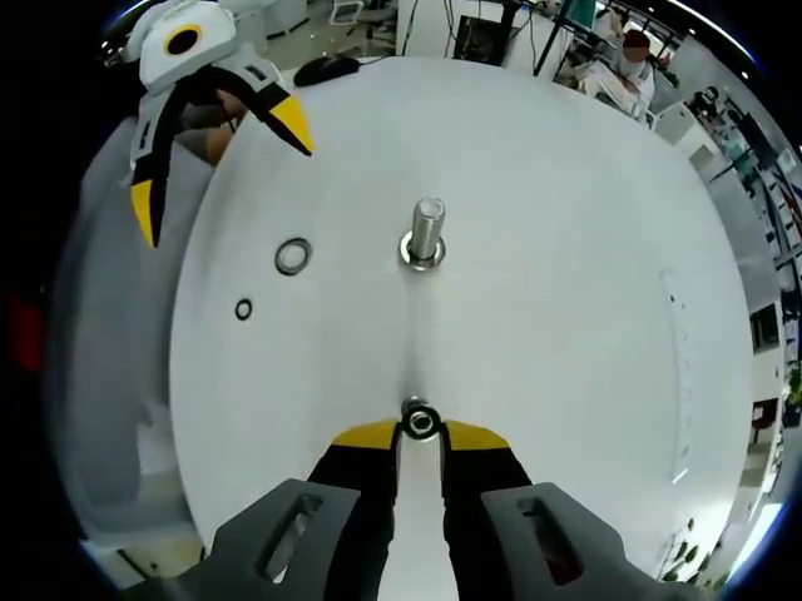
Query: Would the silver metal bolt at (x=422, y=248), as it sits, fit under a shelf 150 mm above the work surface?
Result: Yes.
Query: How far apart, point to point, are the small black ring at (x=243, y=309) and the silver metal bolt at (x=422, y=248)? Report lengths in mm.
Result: 155
